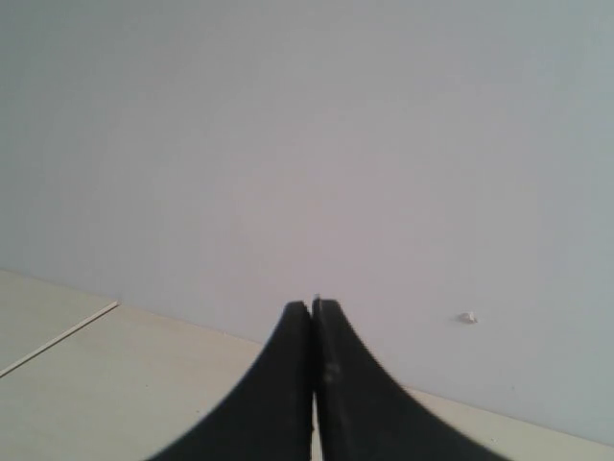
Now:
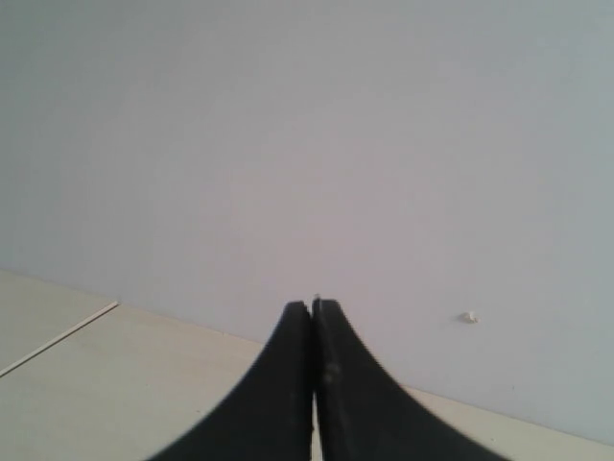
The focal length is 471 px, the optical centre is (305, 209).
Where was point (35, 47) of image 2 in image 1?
[36, 48]
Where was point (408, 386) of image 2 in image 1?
[407, 386]
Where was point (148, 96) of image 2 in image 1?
[148, 97]
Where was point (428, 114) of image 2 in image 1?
[427, 115]
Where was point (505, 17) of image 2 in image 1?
[503, 18]
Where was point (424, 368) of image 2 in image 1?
[423, 368]
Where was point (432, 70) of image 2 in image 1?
[431, 71]
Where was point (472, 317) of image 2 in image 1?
[472, 317]
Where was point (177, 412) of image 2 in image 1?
[177, 412]
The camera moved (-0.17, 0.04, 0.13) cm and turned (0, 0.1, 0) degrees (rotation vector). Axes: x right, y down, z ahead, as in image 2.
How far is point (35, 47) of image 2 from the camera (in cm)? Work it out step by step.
Same point in image 1: (36, 48)
Lens distortion: small
Without the rotation = (36, 48) rotated by (0, -0.1, 0) degrees = (35, 48)
Shift in y = 48 - 47 = 1 px, too small to triangulate
Depth ≈ 69.5 cm
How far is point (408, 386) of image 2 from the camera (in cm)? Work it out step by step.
Same point in image 1: (407, 386)
Lens distortion: small
Without the rotation = (407, 386) rotated by (0, -0.1, 0) degrees = (406, 386)
Shift in x = 406 - 408 = -2 px, too small to triangulate
Depth ≈ 69.1 cm
